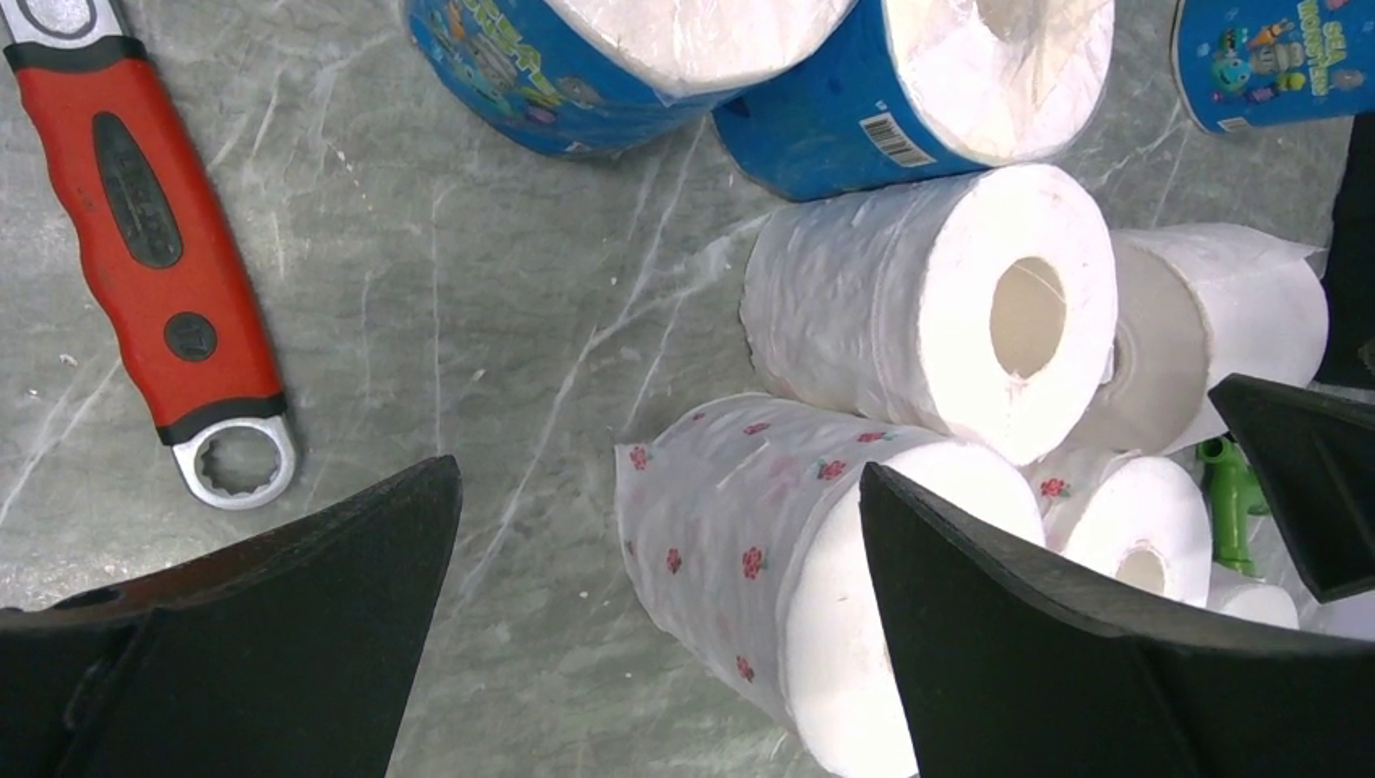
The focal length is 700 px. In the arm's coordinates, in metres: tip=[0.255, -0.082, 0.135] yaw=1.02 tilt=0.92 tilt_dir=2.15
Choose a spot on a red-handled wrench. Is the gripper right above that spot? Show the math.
Red-handled wrench: at (169, 284)
Going straight down, the gripper lands at: (502, 414)
Gap right in the picture ≈ -0.098 m
Gap up in the picture ≈ 0.043 m
Picture right, in the arm's axes = (cos(yaw), sin(yaw)) = (cos(1.02), sin(1.02)) = (0.523, 0.852)
Picture up, in the arm's axes = (-sin(yaw), cos(yaw)) = (-0.852, 0.523)
Move = gap right × picture right + gap up × picture up = -0.098 × (0.523, 0.852) + 0.043 × (-0.852, 0.523) = (-0.088, -0.061) m
Goal = tip + move = (0.255, -0.082) + (-0.088, -0.061) = (0.167, -0.143) m
Length of the move = √((-0.088)² + (-0.061)²) = 0.107 m
Lined up (within 0.02 m)? 0.107 ≥ 0.02, so no
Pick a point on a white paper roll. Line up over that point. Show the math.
White paper roll: at (736, 493)
Going straight down, the gripper lands at: (502, 414)
Gap right in the picture ≈ 0.056 m
Gap up in the picture ≈ -0.020 m
Picture right, in the arm's axes = (cos(yaw), sin(yaw)) = (cos(1.02), sin(1.02)) = (0.523, 0.852)
Picture up, in the arm's axes = (-sin(yaw), cos(yaw)) = (-0.852, 0.523)
Move = gap right × picture right + gap up × picture up = 0.056 × (0.523, 0.852) + (-0.020) × (-0.852, 0.523) = (0.046, 0.037) m
Goal = tip + move = (0.255, -0.082) + (0.046, 0.037) = (0.301, -0.045) m
Length of the move = √(0.046² + 0.037²) = 0.059 m
Lined up before the move (within 0.02 m)? 0.059 ≥ 0.02, so no
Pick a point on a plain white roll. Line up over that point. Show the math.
Plain white roll: at (1220, 290)
Going straight down, the gripper lands at: (502, 414)
Gap right in the picture ≈ 0.268 m
Gap up in the picture ≈ 0.052 m
Picture right, in the arm's axes = (cos(yaw), sin(yaw)) = (cos(1.02), sin(1.02)) = (0.523, 0.852)
Picture up, in the arm's axes = (-sin(yaw), cos(yaw)) = (-0.852, 0.523)
Move = gap right × picture right + gap up × picture up = 0.268 × (0.523, 0.852) + 0.052 × (-0.852, 0.523) = (0.096, 0.256) m
Goal = tip + move = (0.255, -0.082) + (0.096, 0.256) = (0.351, 0.174) m
Length of the move = √(0.096² + 0.256²) = 0.273 m
Lined up before the move (within 0.02 m)? 0.273 ≥ 0.02, so no
